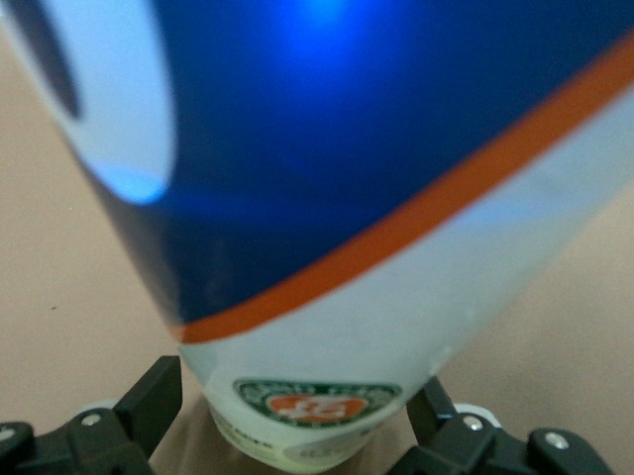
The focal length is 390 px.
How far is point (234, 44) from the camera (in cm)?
8.9
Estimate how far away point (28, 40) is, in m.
0.116
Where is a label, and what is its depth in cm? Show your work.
Position in the image: (298, 405)
Opposite edges: (246, 402), (382, 407)
Size in pixels = sqrt((382 - 246)**2 + (407 - 402)**2) = 136 px
Actual size ~ 4.2 cm
Depth = focal length * actual size / size in pixels = 390 * 4.2 / 136 = 12.0 cm
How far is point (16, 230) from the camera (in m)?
0.216
